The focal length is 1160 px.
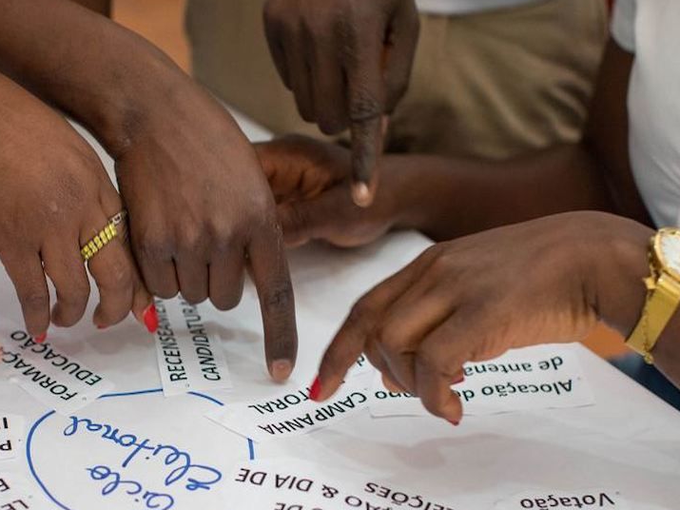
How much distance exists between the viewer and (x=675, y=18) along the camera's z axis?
1.02 m

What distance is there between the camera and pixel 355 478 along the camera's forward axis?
2.58 ft

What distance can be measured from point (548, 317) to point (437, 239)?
12.8 inches

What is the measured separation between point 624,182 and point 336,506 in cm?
54

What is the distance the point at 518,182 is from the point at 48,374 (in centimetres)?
54

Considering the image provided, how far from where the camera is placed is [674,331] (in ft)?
2.71

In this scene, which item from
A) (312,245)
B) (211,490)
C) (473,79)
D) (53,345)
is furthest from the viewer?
(473,79)

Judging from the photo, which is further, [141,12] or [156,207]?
[141,12]

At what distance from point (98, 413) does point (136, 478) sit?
0.08 m

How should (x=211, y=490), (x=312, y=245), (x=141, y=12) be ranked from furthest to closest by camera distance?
1. (x=141, y=12)
2. (x=312, y=245)
3. (x=211, y=490)

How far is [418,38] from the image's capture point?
1.17 meters

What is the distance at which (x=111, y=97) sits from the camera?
92 cm

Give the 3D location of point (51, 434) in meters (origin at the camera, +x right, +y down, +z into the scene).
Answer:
(-0.20, 0.13, 0.80)

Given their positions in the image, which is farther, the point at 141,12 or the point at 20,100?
the point at 141,12

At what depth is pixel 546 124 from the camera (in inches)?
54.7

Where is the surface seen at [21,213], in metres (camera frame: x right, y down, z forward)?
(-0.23, -0.03, 0.82)

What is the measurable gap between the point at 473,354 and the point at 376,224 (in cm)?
29

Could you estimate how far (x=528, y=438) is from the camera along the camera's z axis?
0.85 metres

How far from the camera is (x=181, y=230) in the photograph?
865 millimetres

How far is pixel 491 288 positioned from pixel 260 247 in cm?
19

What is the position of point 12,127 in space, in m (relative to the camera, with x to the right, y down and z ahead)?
(-0.24, -0.09, 0.82)

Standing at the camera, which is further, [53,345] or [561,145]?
[561,145]

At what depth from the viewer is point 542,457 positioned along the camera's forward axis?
83cm
